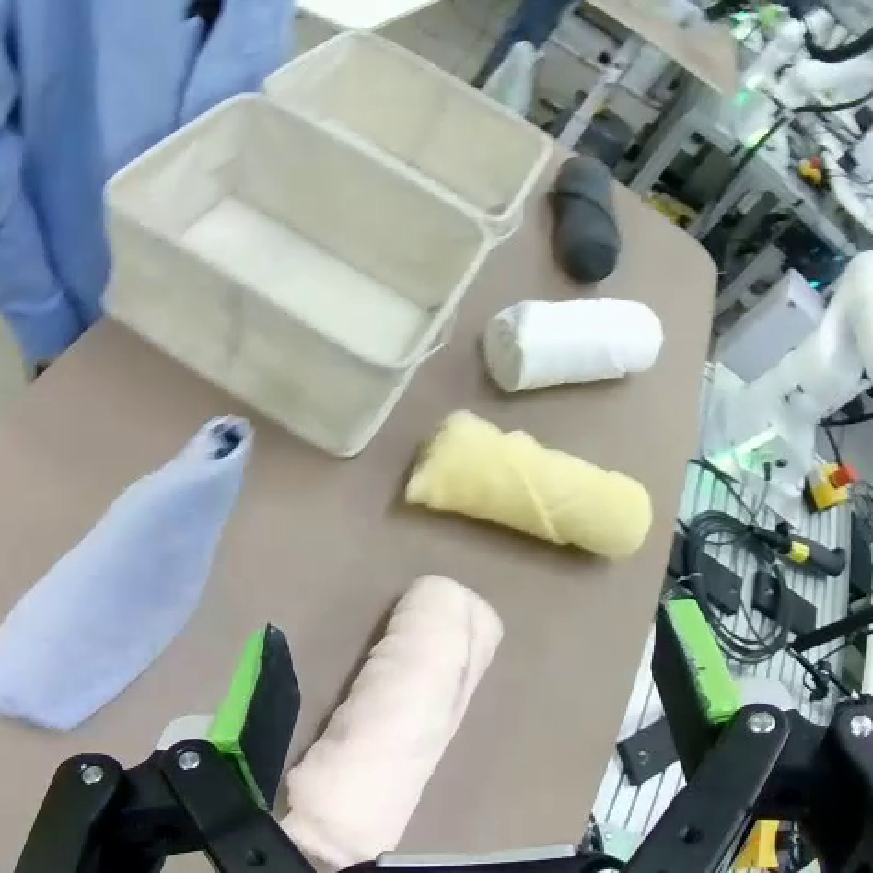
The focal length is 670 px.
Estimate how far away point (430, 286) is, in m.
0.667
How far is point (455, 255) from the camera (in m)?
0.625
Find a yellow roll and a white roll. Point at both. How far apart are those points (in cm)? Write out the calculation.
Yellow roll: at (481, 472), depth: about 54.2 cm
White roll: at (579, 339), depth: about 66.5 cm
Offset across the image: about 17.4 cm
Depth offset = 66.5 - 54.2 = 12.3 cm
Straight-line distance = sqrt(offset across the image^2 + depth offset^2) = sqrt(17.4^2 + 12.3^2) = 21.3 cm
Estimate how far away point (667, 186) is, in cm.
250.2
